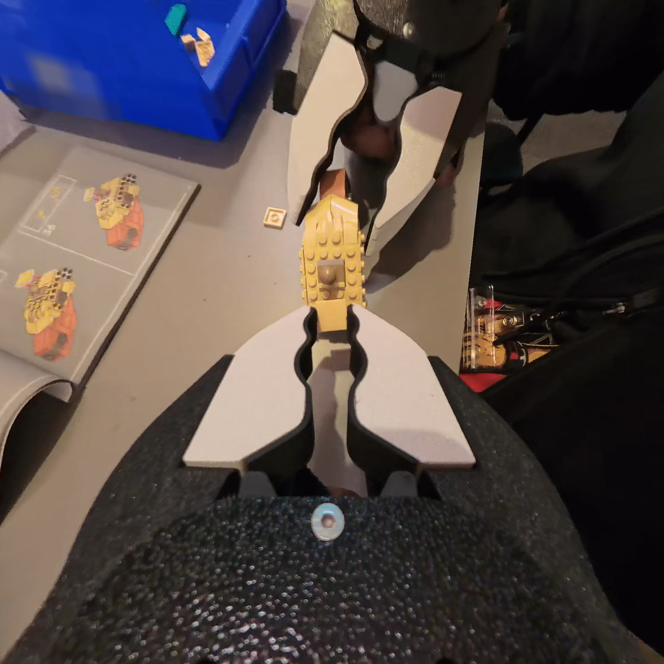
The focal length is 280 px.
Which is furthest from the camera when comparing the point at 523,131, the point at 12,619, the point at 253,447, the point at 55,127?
the point at 523,131

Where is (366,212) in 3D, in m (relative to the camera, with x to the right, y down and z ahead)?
(0.029, -0.099, 0.232)

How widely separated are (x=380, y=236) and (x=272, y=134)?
0.17 metres

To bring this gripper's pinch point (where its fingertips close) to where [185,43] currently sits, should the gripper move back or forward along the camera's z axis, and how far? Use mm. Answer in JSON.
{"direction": "forward", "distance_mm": 130}

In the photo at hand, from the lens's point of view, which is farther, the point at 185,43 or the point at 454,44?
the point at 185,43

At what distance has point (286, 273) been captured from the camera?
8.73 inches

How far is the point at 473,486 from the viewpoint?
2.30 inches

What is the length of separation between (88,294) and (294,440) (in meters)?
0.24

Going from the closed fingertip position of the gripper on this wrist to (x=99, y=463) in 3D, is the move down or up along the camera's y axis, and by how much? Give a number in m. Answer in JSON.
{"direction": "down", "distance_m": 0.100}

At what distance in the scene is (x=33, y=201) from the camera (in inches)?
9.54

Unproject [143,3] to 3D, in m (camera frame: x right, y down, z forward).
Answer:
(-0.106, -0.184, 0.156)

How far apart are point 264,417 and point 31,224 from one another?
306mm

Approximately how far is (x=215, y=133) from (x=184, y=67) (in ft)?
0.18

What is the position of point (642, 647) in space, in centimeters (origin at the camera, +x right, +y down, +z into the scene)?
(24.0, 24.4, 21.5)

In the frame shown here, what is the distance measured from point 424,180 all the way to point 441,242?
0.08 meters

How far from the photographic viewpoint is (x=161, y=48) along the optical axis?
17.9cm

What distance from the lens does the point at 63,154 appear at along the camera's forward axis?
256mm

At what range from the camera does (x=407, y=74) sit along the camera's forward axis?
160 millimetres

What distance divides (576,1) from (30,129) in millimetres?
472

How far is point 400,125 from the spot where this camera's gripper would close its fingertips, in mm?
108

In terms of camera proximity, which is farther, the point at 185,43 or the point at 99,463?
the point at 185,43

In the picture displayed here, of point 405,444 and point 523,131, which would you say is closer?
point 405,444

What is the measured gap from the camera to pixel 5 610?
0.556ft

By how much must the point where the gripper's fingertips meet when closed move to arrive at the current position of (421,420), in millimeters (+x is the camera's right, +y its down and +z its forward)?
(24, 34, -71)

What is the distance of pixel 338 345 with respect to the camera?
0.677 ft

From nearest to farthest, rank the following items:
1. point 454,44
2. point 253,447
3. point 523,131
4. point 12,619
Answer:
1. point 253,447
2. point 454,44
3. point 12,619
4. point 523,131

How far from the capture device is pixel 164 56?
18.5 cm
